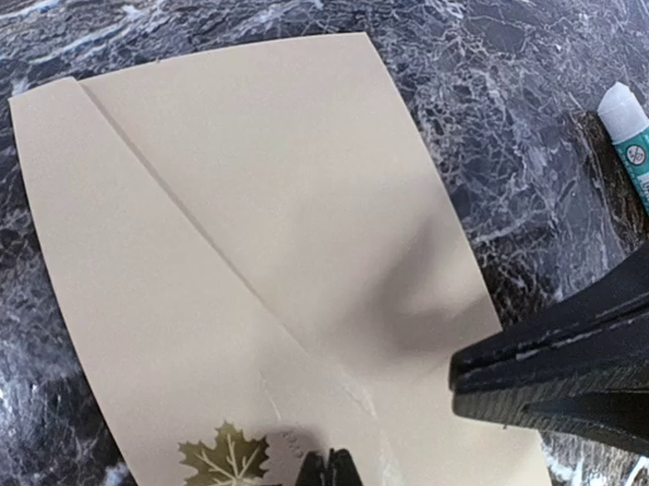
Find the distance between pixel (530, 336) and the camera.
Options: 7.5 centimeters | 3.9 centimeters
=> 7.5 centimeters
Find the distance between pixel (308, 119) and the camera.
Options: 25.1 centimeters | 53.8 centimeters | 11.7 centimeters | 5.4 centimeters
=> 11.7 centimeters
Find the distance between pixel (39, 212) and the camera.
Options: 30.5 centimeters | 8.7 centimeters | 16.3 centimeters
=> 8.7 centimeters
Find the distance between pixel (634, 245) and the camera.
Options: 8.1 centimeters | 16.5 centimeters
=> 16.5 centimeters
Find the distance between pixel (94, 278) and the camera.
Options: 16.2 centimeters | 8.8 centimeters | 29.8 centimeters | 54.7 centimeters
=> 8.8 centimeters
Find the distance between pixel (455, 107) and the camera.
Options: 13.9 centimeters | 62.6 centimeters | 29.5 centimeters
=> 13.9 centimeters
Guess how far pixel (125, 133) is from the lens.
Options: 9.8 centimeters | 17.6 centimeters
=> 9.8 centimeters
